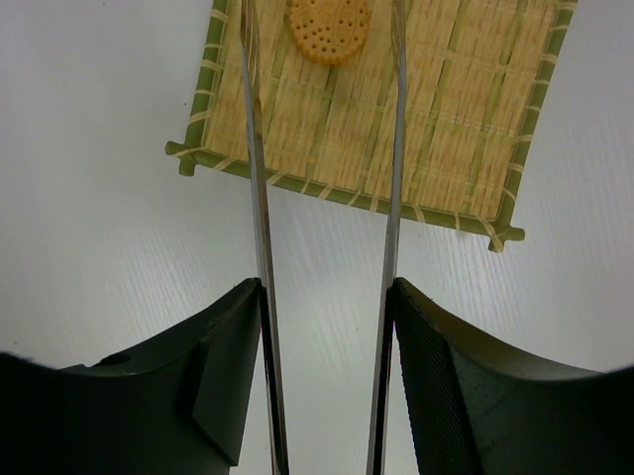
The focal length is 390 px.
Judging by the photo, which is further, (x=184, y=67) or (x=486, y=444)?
(x=184, y=67)

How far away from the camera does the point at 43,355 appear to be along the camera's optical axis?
0.915 feet

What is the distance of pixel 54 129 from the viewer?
0.250 metres

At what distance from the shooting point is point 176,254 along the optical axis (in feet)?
0.872

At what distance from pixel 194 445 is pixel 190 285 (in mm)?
202

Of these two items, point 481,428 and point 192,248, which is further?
point 192,248

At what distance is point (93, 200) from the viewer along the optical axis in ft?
0.849

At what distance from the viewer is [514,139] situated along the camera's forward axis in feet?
0.805

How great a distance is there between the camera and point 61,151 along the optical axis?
25.3 centimetres

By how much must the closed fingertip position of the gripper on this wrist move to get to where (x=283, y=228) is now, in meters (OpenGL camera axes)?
(-0.027, 0.026, -0.114)

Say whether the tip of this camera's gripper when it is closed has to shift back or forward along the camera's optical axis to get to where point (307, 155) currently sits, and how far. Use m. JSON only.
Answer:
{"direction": "forward", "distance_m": 0.099}

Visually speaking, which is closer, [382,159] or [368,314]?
[382,159]

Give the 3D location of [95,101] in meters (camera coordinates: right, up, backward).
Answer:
(-0.146, 0.088, -0.247)

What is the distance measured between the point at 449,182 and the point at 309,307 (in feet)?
0.415

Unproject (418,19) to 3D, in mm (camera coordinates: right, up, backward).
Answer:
(60, 135, -237)

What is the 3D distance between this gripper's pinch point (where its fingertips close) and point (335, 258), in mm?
118

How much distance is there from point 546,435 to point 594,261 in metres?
0.274

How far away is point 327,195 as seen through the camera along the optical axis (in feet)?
0.821

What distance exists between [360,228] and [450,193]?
0.206 ft

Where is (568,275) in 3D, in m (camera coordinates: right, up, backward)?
(0.174, -0.027, -0.271)

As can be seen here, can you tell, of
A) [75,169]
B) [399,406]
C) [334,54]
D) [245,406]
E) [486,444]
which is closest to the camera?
[486,444]

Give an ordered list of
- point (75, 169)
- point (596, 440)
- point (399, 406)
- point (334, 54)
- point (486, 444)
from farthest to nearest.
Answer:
point (399, 406)
point (75, 169)
point (334, 54)
point (486, 444)
point (596, 440)

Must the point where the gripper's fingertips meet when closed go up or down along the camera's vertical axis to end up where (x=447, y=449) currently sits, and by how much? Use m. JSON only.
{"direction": "down", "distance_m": 0.027}

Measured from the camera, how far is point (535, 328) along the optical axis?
27.8 centimetres

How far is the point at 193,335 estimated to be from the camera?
9.1cm

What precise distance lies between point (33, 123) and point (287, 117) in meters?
0.167

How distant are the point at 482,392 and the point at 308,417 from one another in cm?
25.4
